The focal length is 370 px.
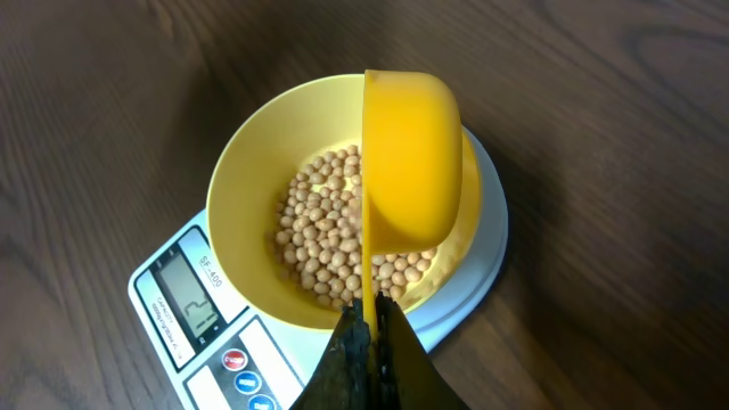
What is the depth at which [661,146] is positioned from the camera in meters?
0.231

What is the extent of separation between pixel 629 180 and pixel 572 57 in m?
0.103

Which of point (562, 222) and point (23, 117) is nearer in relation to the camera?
point (562, 222)

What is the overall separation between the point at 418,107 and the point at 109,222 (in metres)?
0.265

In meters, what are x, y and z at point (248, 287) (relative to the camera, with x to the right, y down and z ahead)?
(-0.047, 0.035, 0.154)

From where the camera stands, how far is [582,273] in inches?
8.17

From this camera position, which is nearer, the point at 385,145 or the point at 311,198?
the point at 385,145

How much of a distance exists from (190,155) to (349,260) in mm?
177

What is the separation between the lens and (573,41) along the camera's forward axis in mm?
274

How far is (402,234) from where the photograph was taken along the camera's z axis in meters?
0.109

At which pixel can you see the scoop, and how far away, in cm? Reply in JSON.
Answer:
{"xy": [411, 160], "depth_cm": 10.4}

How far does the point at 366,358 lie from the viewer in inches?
2.86

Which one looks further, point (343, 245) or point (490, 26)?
point (490, 26)

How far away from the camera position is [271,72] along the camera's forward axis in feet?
1.011

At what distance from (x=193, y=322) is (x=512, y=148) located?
0.227m

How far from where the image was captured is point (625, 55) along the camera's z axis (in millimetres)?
262

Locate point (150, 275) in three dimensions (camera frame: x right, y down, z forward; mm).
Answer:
(-131, 45, 229)

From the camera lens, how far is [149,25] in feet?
1.180

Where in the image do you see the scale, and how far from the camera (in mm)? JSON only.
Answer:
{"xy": [195, 330], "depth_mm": 210}
